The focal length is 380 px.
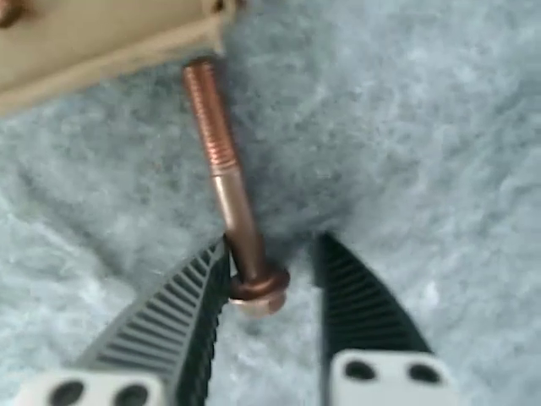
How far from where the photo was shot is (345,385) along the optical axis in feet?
0.230

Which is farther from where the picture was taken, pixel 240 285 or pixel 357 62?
pixel 240 285

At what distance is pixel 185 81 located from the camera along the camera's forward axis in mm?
98

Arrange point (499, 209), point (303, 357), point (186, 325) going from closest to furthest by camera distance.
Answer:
1. point (186, 325)
2. point (499, 209)
3. point (303, 357)

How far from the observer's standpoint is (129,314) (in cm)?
9.2

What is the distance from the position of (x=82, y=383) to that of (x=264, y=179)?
66mm

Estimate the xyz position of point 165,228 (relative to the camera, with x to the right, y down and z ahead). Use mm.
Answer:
(-33, 7, 119)

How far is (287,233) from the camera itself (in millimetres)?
119

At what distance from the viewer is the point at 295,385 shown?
0.476 feet

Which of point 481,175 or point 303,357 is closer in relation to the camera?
point 481,175

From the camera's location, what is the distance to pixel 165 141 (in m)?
0.108

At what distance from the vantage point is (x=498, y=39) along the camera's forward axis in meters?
0.092

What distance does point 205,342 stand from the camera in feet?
0.313

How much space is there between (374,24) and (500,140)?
47 mm

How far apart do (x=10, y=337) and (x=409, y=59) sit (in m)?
0.159

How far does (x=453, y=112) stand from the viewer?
0.101 metres

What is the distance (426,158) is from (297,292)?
5.9cm

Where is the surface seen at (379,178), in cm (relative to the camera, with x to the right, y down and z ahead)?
(3.2, -0.8, 11.0)

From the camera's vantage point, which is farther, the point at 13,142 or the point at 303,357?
the point at 303,357

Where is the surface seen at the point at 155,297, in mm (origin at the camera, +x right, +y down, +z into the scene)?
(-29, 23, 97)

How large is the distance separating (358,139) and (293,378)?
0.093 metres

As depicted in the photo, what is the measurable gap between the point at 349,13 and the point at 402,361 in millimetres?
79

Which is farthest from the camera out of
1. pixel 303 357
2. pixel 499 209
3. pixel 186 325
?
pixel 303 357
